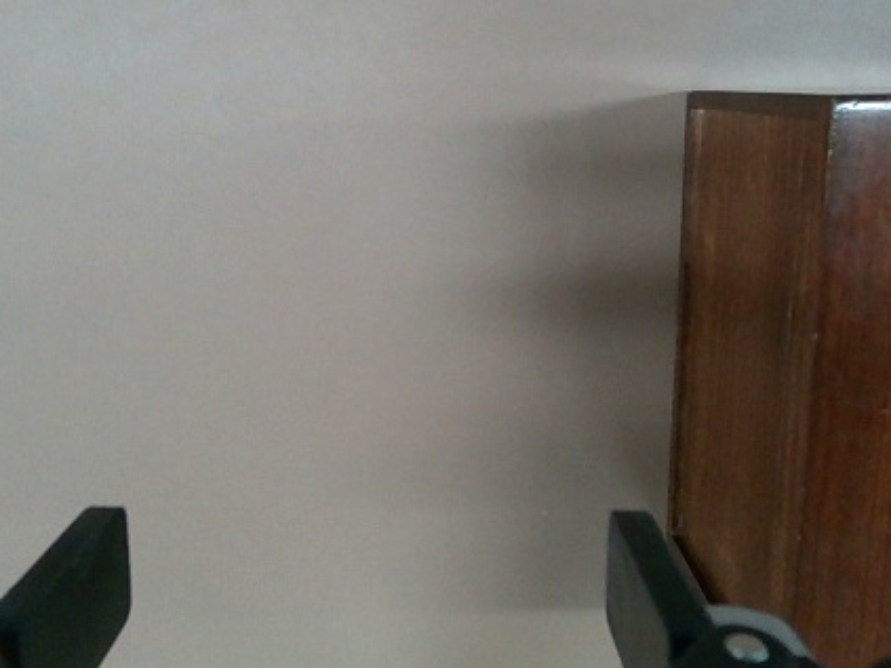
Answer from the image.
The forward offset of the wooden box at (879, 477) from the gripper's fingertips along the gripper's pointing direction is 0.231 meters.
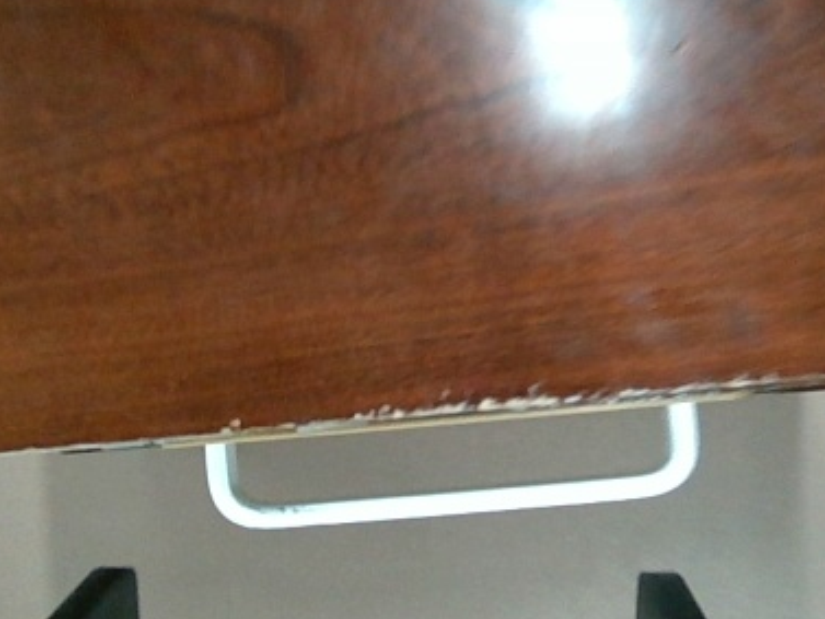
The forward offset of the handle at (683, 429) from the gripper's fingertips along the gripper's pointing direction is 0.125 meters.
